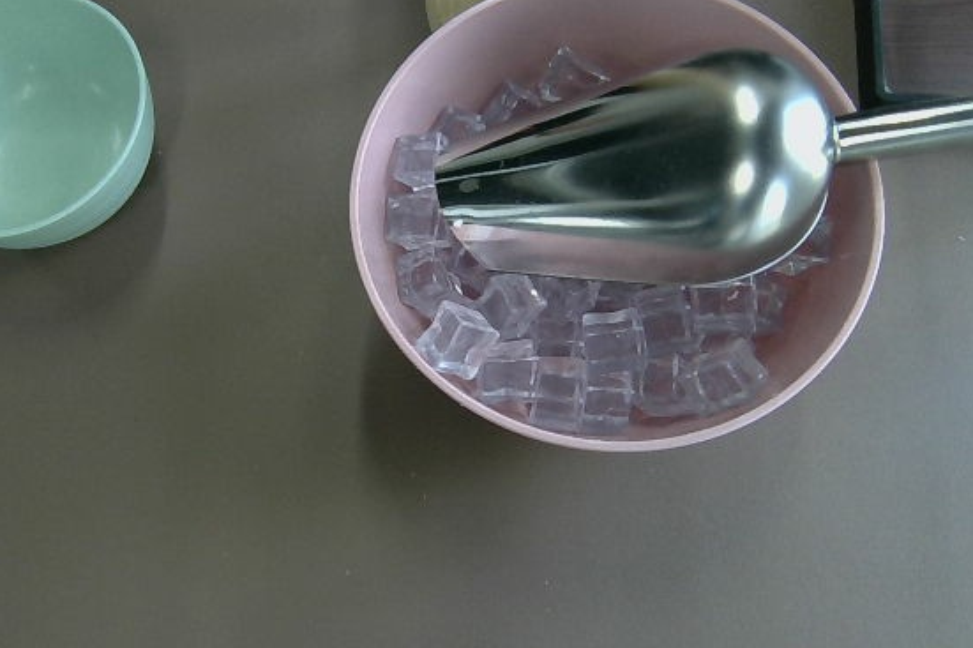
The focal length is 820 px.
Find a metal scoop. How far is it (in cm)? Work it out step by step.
Pixel: (689, 175)
Edge pixels: (471, 250), (893, 109)
Apparent size = √((893 − 471)² + (250 − 109)²) = 445 px
Real size ≈ 16.4 cm
Distance from the camera = focal length × real size ÷ apparent size = 820 × 16.4 ÷ 445 = 30.2 cm
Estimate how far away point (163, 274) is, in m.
0.419
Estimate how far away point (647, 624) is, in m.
0.357
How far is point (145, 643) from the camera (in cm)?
37.2
